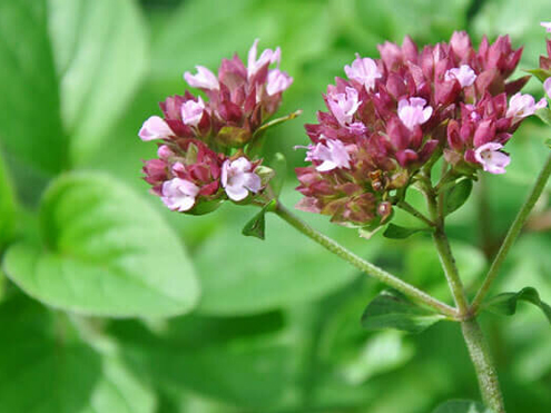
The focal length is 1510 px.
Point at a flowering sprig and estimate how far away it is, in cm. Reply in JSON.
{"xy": [410, 125], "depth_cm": 15.5}
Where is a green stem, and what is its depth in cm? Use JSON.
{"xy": [365, 264], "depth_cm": 16.0}
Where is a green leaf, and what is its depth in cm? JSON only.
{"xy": [104, 253], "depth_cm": 20.8}
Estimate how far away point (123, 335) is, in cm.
23.4
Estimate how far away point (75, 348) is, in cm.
21.9
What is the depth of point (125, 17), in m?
0.234
